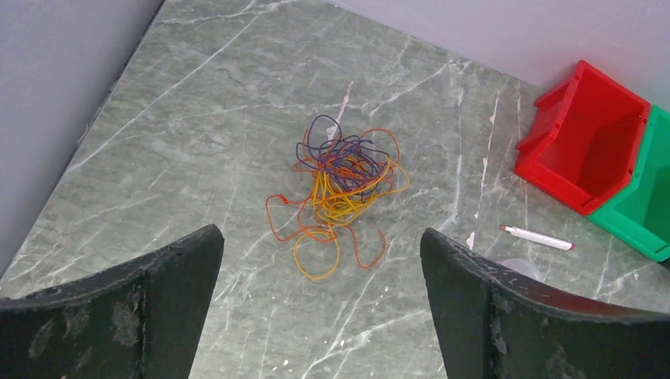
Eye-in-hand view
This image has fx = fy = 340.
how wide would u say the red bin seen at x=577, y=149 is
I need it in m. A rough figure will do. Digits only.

0.15

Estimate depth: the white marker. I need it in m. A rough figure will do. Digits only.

0.47

